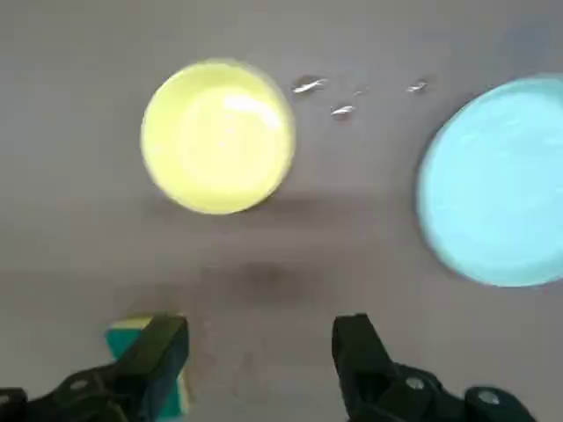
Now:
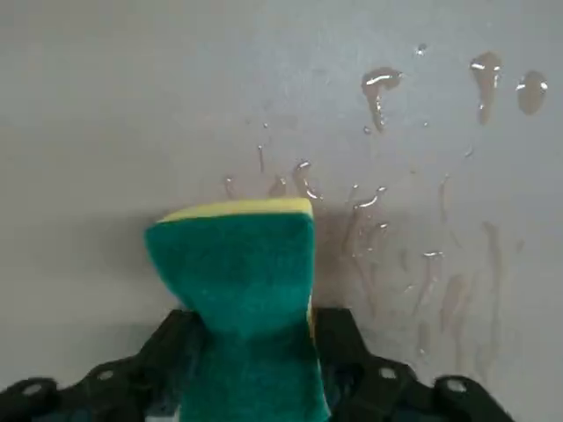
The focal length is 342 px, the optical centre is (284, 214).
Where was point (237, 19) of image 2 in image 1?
[141, 242]
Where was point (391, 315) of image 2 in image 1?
[216, 365]
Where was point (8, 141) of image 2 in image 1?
[39, 287]
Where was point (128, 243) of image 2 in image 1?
[96, 332]
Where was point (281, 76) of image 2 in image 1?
[161, 266]
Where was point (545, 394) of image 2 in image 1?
[287, 400]
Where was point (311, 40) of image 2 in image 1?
[173, 252]
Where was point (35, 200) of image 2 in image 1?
[52, 313]
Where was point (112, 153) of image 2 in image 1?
[88, 294]
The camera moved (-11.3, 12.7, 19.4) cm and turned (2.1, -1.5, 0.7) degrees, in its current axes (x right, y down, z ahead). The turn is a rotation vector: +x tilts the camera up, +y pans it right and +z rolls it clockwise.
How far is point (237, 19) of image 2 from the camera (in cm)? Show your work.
In image 1: (141, 242)
Lens distortion: small
Without the rotation = (141, 242) rotated by (-2.1, 1.5, -0.7) degrees = (151, 256)
Shift in y = 256 − 19 = 237 px
Pixels from centre = 256 − 214 = 42 px
Depth = (focal length × move down − pixels from centre × move ahead) ÷ shift = (342 × 12.7 − 42 × 19.4) ÷ 237 = (4343.4 − 814.8) ÷ 237 = 3528.6 ÷ 237 = 14.9 cm
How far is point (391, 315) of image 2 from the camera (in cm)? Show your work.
In image 1: (216, 365)
Lens distortion: small
Without the rotation = (216, 365) rotated by (-2.1, 1.5, -0.7) degrees = (226, 380)
Shift in x = 226 − 391 = -165 px
Pixels from centre = 226 − 284 = -58 px
Depth = (focal length × move right − pixels from centre × move ahead) ÷ shift = (342 × (-11.3) − (-58) × 19.4) ÷ (-165) = (-3864.6 − (-1125.2)) ÷ (-165) = -2739.4 ÷ (-165) = 16.6 cm
